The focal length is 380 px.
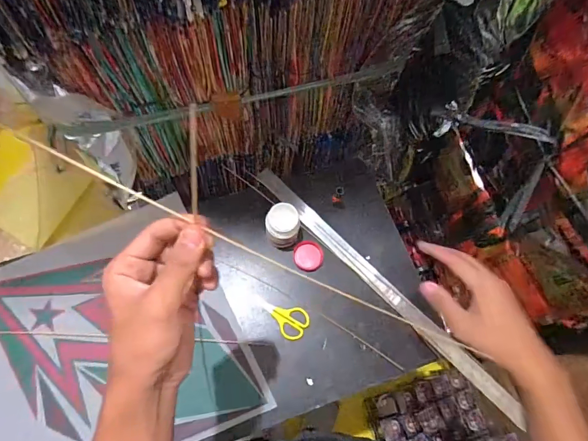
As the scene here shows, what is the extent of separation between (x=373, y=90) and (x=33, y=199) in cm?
130.7

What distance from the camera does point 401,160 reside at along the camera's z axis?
3.775 ft

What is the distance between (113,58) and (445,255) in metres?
0.49

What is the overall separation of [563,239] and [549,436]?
0.984 ft

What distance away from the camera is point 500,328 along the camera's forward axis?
40.3 centimetres

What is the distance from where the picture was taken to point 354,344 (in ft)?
2.11

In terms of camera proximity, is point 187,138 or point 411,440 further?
point 411,440

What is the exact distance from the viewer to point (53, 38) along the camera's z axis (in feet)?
1.42

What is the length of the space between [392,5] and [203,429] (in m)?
0.70

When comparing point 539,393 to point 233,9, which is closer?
point 539,393

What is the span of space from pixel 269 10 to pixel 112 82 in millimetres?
237

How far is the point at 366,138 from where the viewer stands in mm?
870

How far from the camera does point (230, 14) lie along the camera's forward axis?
489mm

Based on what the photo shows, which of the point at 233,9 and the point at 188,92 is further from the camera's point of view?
the point at 188,92

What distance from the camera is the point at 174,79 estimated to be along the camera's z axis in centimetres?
56.7

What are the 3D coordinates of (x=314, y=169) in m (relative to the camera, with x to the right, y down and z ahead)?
(0.049, -0.122, 0.915)

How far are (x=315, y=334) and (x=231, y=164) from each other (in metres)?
0.40

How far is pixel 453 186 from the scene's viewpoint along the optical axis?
0.81m

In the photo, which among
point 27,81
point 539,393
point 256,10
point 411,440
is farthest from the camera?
point 411,440

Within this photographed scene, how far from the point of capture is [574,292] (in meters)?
0.58

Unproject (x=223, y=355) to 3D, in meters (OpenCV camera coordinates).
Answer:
(-0.116, 0.221, 0.622)

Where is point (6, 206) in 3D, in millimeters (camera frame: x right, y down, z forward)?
(-1051, -51, 1370)

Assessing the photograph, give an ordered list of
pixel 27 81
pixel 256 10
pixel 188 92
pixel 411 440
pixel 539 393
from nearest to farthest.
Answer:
1. pixel 539 393
2. pixel 27 81
3. pixel 256 10
4. pixel 188 92
5. pixel 411 440
